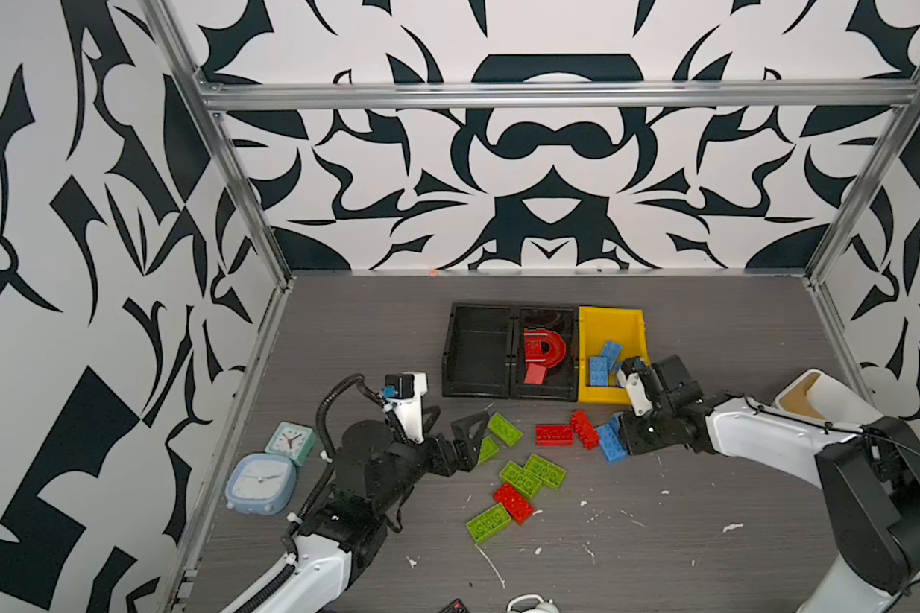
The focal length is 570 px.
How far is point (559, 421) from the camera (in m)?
1.011
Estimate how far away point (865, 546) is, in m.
0.491
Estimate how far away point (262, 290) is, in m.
1.252
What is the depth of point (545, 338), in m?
1.112
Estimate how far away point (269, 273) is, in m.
1.249
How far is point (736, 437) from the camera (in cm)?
65.0
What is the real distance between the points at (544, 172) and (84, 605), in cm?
97.2
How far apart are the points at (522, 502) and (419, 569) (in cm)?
18.4
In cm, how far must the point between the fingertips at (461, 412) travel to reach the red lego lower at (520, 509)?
19.3
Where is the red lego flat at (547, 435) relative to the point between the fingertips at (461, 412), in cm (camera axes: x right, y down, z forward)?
13.3, 6.1, 15.0
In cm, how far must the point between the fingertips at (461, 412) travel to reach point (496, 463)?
16.1
